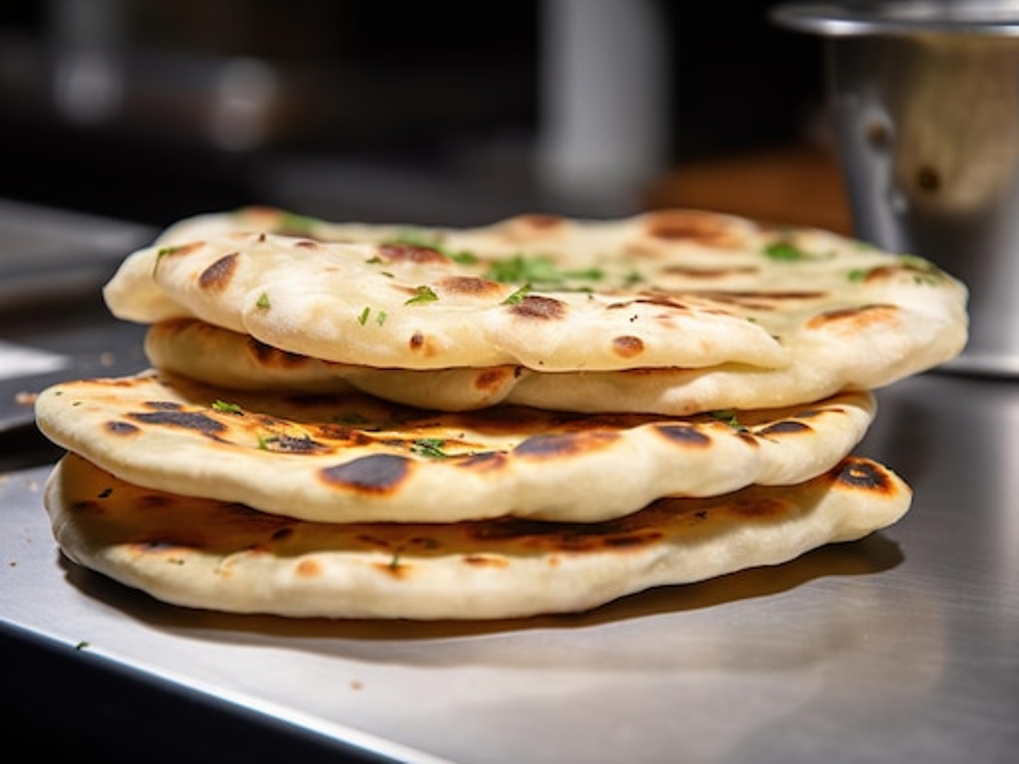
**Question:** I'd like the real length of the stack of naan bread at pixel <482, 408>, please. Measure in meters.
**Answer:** Somewhere around 0.220 m.

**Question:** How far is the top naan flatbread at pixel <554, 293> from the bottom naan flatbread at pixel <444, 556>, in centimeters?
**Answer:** 10.8 cm

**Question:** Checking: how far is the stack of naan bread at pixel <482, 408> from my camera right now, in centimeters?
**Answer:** Its depth is about 65.2 cm.

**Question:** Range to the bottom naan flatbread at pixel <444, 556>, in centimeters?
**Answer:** The bottom naan flatbread at pixel <444, 556> sits about 58.8 cm away.

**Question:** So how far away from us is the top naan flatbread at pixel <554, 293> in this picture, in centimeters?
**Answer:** About 67.4 cm.

